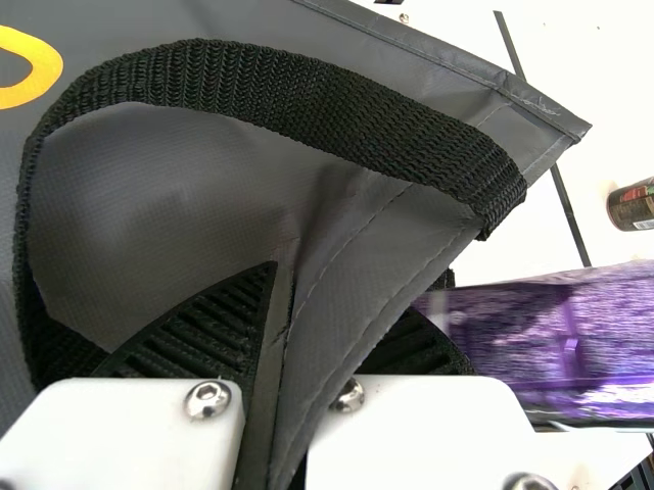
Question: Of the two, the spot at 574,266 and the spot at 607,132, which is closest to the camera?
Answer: spot at 574,266

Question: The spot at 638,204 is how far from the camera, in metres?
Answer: 0.506

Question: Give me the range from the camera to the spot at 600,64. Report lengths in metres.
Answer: 0.613

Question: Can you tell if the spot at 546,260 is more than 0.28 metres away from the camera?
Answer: yes

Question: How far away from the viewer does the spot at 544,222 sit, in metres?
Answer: 0.490

